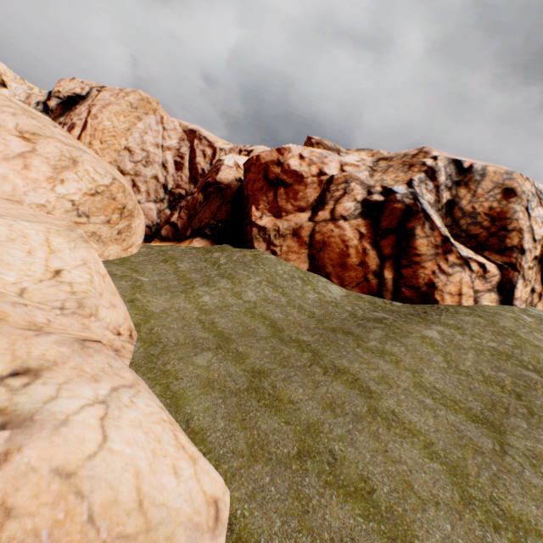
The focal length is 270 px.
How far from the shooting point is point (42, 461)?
14.1 ft

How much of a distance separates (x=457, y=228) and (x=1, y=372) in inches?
1105

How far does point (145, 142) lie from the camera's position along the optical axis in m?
51.4

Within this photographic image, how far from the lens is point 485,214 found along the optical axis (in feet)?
73.2

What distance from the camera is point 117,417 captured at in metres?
5.79

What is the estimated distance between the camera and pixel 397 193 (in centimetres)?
2233

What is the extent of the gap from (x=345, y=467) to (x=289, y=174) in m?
24.0

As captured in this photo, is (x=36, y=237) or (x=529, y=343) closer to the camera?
(x=36, y=237)

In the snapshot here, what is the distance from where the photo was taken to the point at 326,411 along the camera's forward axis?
918 cm

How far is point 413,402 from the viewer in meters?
10.3

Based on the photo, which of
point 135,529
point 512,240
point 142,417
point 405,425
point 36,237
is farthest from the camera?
point 512,240

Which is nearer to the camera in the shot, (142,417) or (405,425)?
(142,417)

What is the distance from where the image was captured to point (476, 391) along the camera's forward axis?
11.5 m

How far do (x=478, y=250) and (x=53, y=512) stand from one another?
27.5 m

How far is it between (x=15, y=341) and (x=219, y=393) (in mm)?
5932

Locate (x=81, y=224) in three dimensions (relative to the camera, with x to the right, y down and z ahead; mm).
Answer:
(-12779, -3173, 18297)

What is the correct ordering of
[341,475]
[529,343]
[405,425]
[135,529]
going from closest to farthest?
1. [135,529]
2. [341,475]
3. [405,425]
4. [529,343]

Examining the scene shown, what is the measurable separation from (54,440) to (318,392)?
787 cm

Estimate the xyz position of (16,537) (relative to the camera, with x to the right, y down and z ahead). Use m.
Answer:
(-3.34, 3.49, 3.56)

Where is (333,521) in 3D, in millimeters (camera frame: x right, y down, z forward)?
(1371, 5569, 6051)

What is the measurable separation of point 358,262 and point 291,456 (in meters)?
17.5

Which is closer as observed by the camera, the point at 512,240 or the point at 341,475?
the point at 341,475

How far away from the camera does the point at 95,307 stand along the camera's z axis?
10.2m
